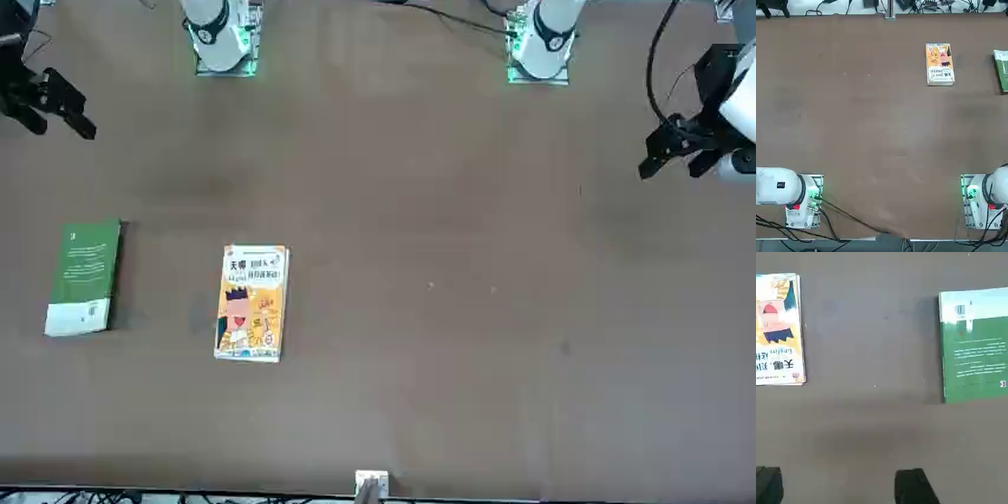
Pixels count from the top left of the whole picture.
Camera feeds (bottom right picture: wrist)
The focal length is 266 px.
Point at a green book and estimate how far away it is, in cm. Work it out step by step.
Location: (978, 345)
Endpoints: (977, 289), (982, 397)
Size in pixels = sqrt((982 - 977)^2 + (397 - 289)^2) = 108 px
Actual size: about 23.6 cm
Distance from the camera = focal length * actual size / size in pixels = 266 * 23.6 / 108 = 58.1 cm
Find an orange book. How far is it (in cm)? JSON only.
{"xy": [760, 328], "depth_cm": 56.8}
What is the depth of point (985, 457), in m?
0.65
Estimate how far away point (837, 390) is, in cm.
61.8
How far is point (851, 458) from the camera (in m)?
0.65
